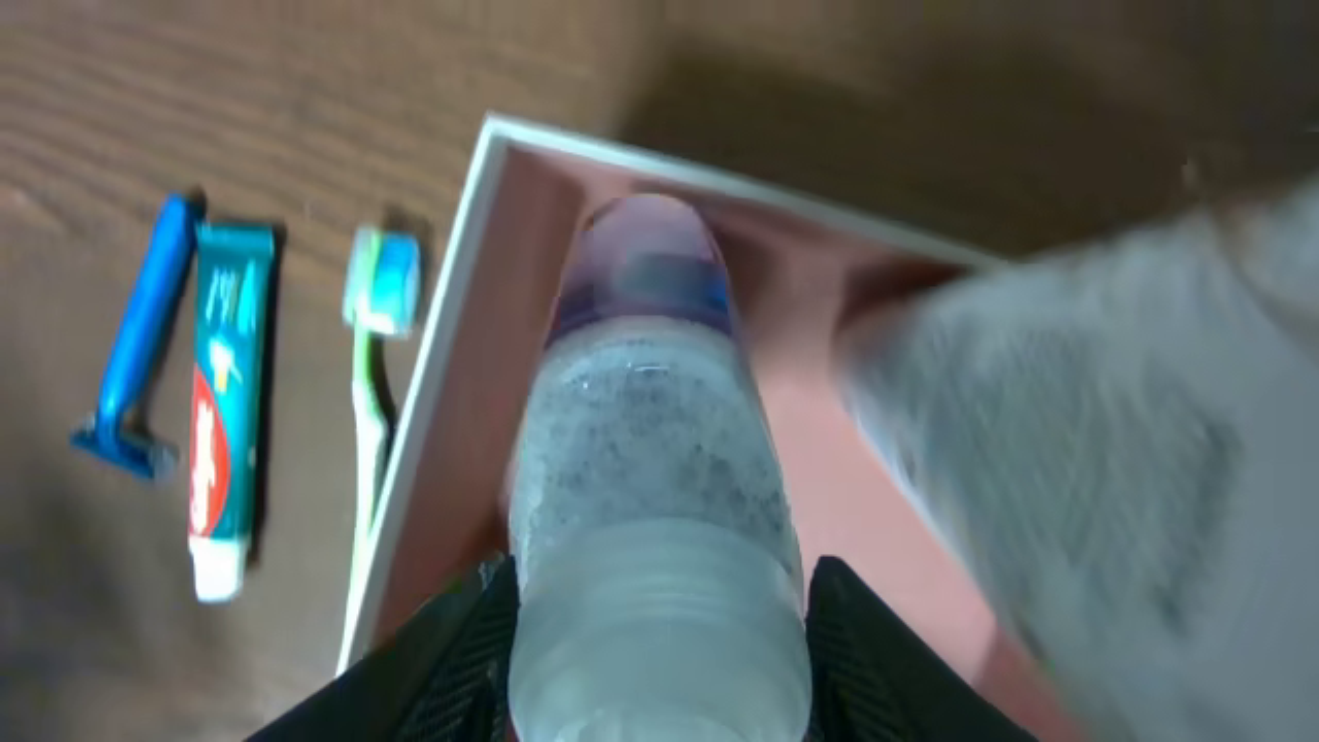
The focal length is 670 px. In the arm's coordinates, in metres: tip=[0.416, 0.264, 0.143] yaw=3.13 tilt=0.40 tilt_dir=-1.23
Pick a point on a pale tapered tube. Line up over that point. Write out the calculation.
Pale tapered tube: pixel (654, 454)
Going straight down, the gripper lands at: (652, 613)
Error right in the image ≈ 0.002 m
Error up in the image ≈ 0.025 m
Image right, in the arm's axes = (cos(yaw), sin(yaw)) = (cos(3.13), sin(3.13)) = (-1.000, 0.012)
Image up, in the arm's axes = (-sin(yaw), cos(yaw)) = (-0.012, -1.000)
Move = error right × image right + error up × image up = 0.002 × (-1.000, 0.012) + 0.025 × (-0.012, -1.000) = (-0.002, -0.025) m
New position = tip + move = (0.416, 0.264) + (-0.002, -0.025) = (0.414, 0.239) m
Length of the move = √((-0.002)² + (-0.025)²) = 0.025 m
Already lined up (within 0.02 m)? 0.025 ≥ 0.02, so no
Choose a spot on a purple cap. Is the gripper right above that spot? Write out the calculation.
Purple cap: pixel (650, 495)
Going straight down, the gripper lands at: (652, 613)
Error right in the image ≈ 0.002 m
Error up in the image ≈ 0.021 m
Image right, in the arm's axes = (cos(yaw), sin(yaw)) = (cos(3.13), sin(3.13)) = (-1.000, 0.012)
Image up, in the arm's axes = (-sin(yaw), cos(yaw)) = (-0.012, -1.000)
Move = error right × image right + error up × image up = 0.002 × (-1.000, 0.012) + 0.021 × (-0.012, -1.000) = (-0.002, -0.021) m
New position = tip + move = (0.416, 0.264) + (-0.002, -0.021) = (0.414, 0.243) m
Length of the move = √((-0.002)² + (-0.021)²) = 0.021 m
Lined up (within 0.02 m)? 0.021 ≥ 0.02, so no
